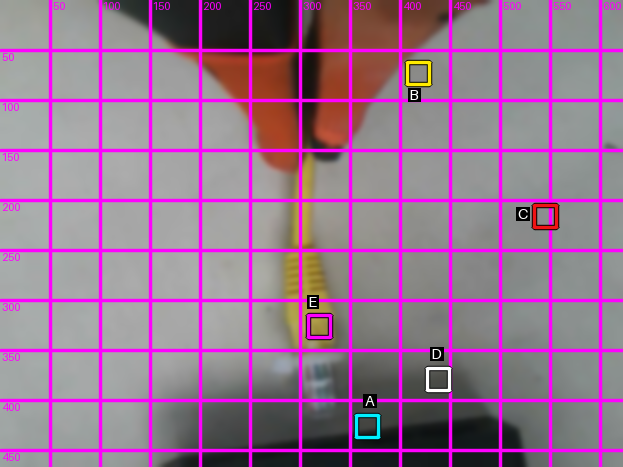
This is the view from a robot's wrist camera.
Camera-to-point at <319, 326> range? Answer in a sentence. I'd say 11.5 centimeters.
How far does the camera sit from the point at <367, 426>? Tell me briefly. Around 12.6 centimeters.
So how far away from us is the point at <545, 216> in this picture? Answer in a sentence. The depth is 12.9 centimeters.
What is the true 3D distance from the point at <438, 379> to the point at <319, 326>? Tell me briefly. 3.6 centimeters
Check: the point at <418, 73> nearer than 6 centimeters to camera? Nope
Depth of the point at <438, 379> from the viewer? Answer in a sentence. I'd estimate 12.6 centimeters.
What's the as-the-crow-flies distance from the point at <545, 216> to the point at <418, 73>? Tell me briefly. Estimated: 5.4 centimeters.
